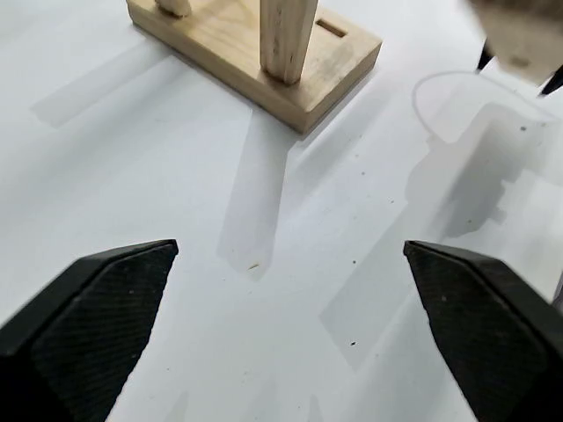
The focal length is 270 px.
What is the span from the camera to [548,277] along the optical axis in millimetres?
214

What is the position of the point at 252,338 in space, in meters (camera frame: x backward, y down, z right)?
(-0.184, 0.075, -0.024)

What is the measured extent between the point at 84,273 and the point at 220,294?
13.7cm

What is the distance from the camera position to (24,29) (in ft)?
0.94

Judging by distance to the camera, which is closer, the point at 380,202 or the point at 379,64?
the point at 380,202

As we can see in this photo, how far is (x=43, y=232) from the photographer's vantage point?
20.2 centimetres

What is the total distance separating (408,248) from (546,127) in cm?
31.4

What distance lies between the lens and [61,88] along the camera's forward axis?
0.26 meters

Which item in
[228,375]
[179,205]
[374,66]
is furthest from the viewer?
[374,66]

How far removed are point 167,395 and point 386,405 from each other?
0.14 meters

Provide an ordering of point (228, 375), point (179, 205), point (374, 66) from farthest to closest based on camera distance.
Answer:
point (374, 66) > point (179, 205) > point (228, 375)

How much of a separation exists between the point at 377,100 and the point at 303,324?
0.767ft

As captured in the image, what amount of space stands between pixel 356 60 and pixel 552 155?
0.22 m

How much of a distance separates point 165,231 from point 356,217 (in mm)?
154

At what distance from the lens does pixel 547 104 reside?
0.954 ft

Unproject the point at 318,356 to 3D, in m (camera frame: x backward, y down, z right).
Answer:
(-0.182, 0.087, 0.021)

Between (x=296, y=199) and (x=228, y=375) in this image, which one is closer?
(x=228, y=375)

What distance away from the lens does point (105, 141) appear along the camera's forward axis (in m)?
0.23

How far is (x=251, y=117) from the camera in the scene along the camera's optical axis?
0.26m

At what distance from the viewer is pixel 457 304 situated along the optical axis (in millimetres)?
70

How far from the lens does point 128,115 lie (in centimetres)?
24.7

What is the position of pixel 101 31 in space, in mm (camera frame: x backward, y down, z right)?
(-289, -217, -203)
